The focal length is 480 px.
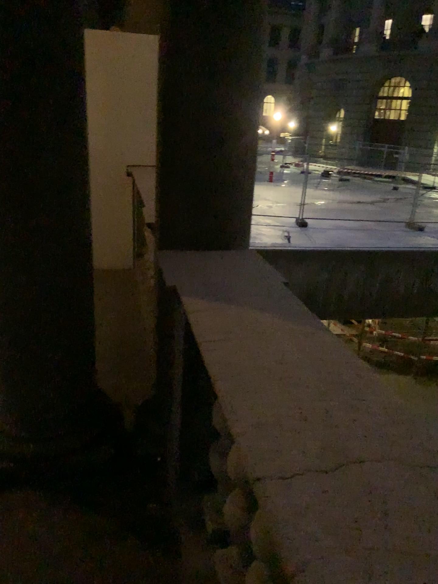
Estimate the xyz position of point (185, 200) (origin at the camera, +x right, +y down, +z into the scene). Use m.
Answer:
(-0.13, -0.33, 1.88)

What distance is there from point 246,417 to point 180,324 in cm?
110

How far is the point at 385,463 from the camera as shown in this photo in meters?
0.72

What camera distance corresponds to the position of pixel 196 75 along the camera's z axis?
5.65 feet

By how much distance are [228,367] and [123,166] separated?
12.4ft

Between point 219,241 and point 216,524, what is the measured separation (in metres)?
1.02

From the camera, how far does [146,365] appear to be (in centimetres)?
299

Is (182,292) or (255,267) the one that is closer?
(182,292)

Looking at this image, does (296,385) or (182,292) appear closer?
(296,385)

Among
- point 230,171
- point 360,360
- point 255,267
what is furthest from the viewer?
point 230,171

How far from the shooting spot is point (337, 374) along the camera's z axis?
99 centimetres

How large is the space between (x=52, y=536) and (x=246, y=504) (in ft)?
3.21

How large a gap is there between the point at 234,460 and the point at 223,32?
4.60 feet

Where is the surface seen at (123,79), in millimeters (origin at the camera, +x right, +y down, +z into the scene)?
(-830, -1799, 4230)

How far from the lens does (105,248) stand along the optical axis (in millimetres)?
4625

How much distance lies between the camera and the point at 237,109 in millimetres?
1782

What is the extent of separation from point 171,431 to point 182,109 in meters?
1.31

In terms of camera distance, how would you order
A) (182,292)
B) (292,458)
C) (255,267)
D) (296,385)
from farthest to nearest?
(255,267), (182,292), (296,385), (292,458)

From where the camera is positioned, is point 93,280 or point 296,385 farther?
point 93,280

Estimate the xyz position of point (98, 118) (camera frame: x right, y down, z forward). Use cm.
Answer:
(-107, -149, 431)

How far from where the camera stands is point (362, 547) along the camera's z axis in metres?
0.59

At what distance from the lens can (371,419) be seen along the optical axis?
84 centimetres

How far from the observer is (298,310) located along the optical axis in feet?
4.34
